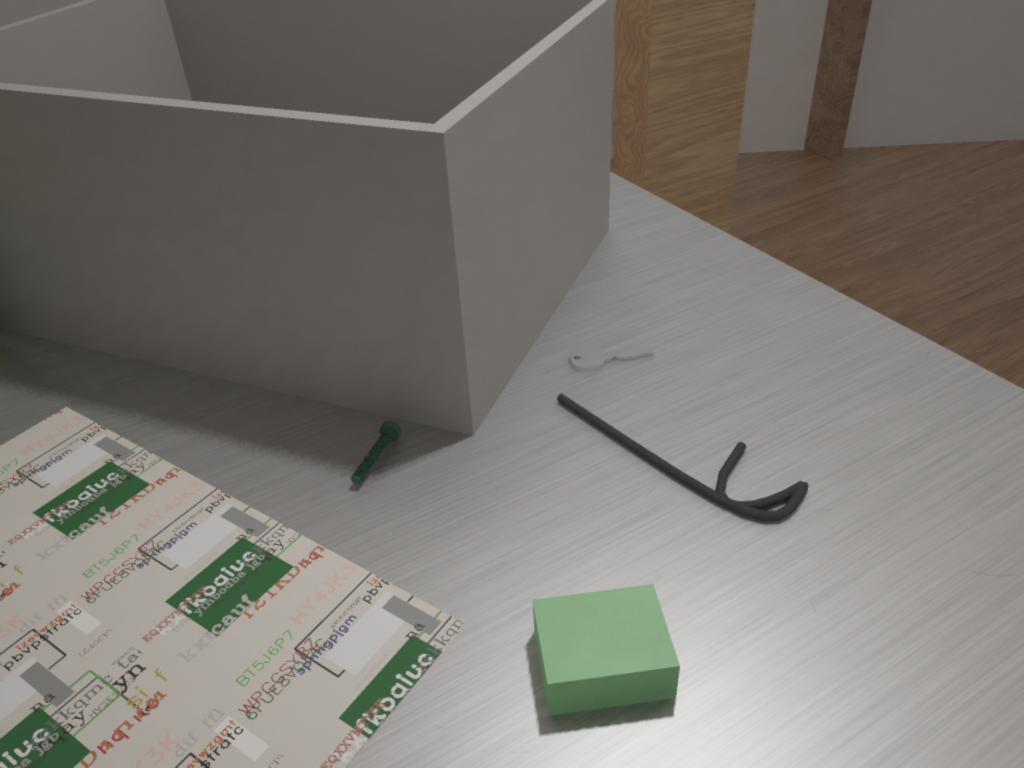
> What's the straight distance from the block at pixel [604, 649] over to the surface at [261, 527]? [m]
0.185
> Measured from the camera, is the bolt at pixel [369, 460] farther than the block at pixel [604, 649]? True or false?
true
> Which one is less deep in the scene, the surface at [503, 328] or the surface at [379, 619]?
surface at [379, 619]
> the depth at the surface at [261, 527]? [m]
0.410
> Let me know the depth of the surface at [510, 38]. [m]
0.581
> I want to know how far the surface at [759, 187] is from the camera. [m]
2.747
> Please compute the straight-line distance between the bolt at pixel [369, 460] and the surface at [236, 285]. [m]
0.125
